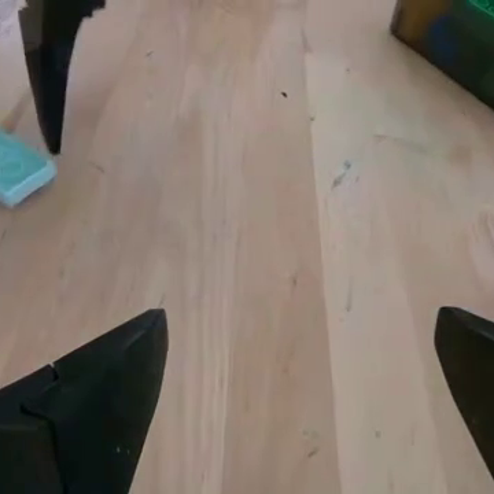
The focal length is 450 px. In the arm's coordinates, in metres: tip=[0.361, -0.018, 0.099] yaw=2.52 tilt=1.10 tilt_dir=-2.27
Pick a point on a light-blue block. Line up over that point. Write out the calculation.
Light-blue block: at (0, 165)
Going straight down, the gripper lands at: (246, 451)
Offset right in the image: about -0.135 m
Offset up in the image: about 0.126 m
Image right, in the arm's axes = (cos(yaw), sin(yaw)) = (cos(2.52), sin(2.52)) = (-0.813, 0.582)
Image up, in the arm's axes = (-sin(yaw), cos(yaw)) = (-0.582, -0.813)
Move = offset right * image right + offset up * image up = -0.135 * (-0.813, 0.582) + 0.126 * (-0.582, -0.813) = (0.036, -0.181) m
Goal = tip + move = (0.361, -0.018) + (0.036, -0.181) = (0.397, -0.199) m
Distance to move = sqrt(0.036^2 + (-0.181)^2) = 0.185 m
Already lined up (within 0.02 m)? 0.185 >= 0.02, so no
